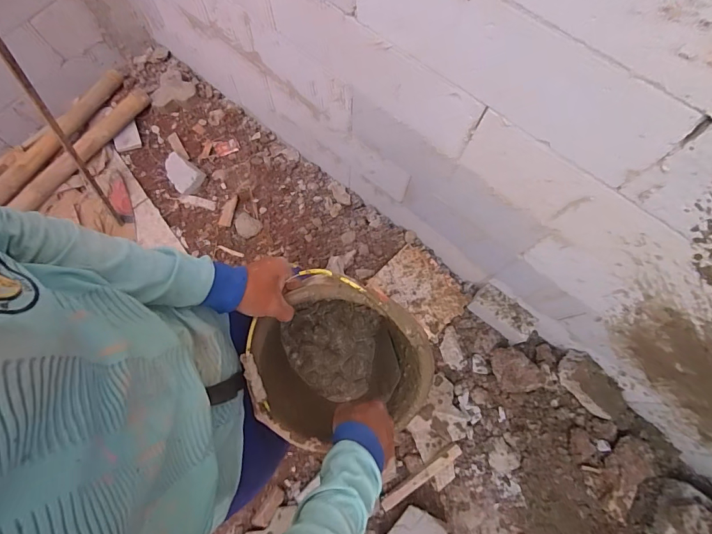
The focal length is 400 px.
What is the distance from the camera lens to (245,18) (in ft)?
3.375

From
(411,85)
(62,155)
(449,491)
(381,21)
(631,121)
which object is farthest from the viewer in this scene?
(62,155)

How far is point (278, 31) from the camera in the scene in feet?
3.196

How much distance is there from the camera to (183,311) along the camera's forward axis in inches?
18.62

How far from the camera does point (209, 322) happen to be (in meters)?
0.490

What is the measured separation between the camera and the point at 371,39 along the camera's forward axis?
0.774m

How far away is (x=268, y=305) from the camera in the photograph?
0.501 metres

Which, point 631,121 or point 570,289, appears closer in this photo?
point 631,121

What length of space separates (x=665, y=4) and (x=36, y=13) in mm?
1709

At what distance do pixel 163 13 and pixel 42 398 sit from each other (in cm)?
155.5

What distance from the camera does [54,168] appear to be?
1.357 m

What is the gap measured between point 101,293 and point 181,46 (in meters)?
1.461

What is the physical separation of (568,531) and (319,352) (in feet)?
3.249

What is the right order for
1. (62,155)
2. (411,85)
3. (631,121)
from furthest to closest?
(62,155), (411,85), (631,121)

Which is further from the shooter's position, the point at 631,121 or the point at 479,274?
the point at 479,274

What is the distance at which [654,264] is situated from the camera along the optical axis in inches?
29.83

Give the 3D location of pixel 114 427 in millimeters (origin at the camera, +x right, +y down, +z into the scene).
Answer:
(-164, 108, 272)

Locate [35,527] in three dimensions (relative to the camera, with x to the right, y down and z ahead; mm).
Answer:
(-150, 121, 189)

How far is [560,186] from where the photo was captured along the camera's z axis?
29.73 inches

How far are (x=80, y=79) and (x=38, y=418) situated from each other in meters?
1.712

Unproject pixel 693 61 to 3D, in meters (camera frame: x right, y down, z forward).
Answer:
(0.393, -0.241, 0.461)

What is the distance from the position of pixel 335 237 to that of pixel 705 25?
110.3 centimetres

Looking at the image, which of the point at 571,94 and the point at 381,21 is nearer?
the point at 571,94
